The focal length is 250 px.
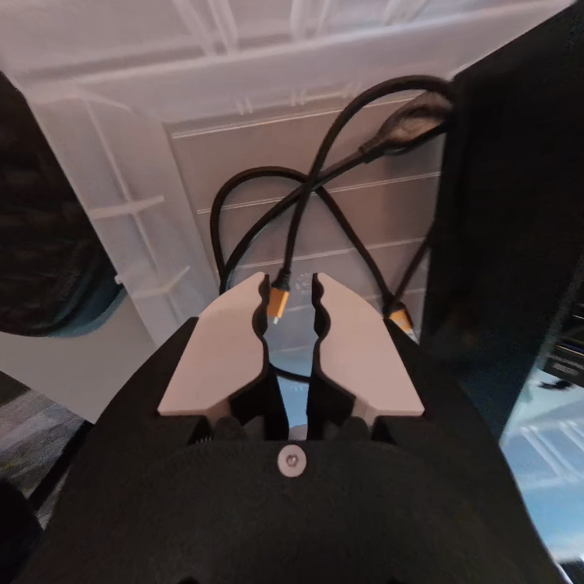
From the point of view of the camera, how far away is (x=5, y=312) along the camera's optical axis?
13.1cm

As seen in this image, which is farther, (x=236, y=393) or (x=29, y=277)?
(x=29, y=277)

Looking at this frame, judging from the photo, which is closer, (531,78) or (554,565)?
(554,565)

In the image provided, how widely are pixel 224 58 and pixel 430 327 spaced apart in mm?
167

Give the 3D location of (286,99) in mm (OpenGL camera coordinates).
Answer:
(-2, 85, -108)

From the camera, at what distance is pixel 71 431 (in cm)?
124.5

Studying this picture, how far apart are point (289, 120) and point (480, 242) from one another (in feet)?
0.337

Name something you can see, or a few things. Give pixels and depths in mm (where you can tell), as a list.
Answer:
- orange-shelled USB plug (277, 301): 140 mm
- clear plastic bin (221, 158)

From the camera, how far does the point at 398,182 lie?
13.0cm

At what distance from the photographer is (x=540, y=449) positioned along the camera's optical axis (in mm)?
142

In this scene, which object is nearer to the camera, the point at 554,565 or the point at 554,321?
the point at 554,565

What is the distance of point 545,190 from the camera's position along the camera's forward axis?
7.9 cm

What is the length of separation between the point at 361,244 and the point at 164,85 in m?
0.108

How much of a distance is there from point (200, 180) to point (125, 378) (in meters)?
0.155

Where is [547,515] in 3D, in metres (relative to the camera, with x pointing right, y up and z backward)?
(0.126, -0.110, -0.121)

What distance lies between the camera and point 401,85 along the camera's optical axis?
0.344 ft

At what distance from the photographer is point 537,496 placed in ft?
0.414

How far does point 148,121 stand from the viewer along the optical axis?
10.1 cm
